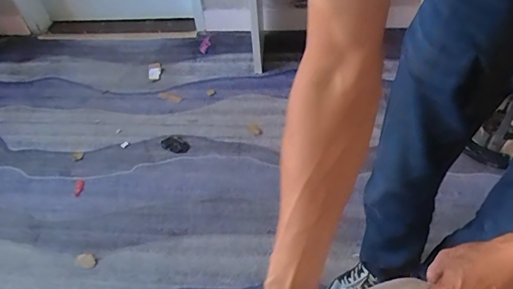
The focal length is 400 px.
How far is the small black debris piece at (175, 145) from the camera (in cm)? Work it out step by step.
Edge pixels: (162, 140), (188, 150)
Real span ≈ 11.1 cm
Span in the image = √((188 - 162)² + (150 - 140)²) = 28 px
Depth = focal length · real span / span in the image = 400 · 11.1 / 28 = 158.6 cm
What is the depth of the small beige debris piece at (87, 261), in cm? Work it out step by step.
Edge pixels: (75, 260), (96, 260)
Real span ≈ 6.6 cm
Span in the image = 96 - 75 = 21 px
Depth = focal length · real span / span in the image = 400 · 6.6 / 21 = 125.7 cm
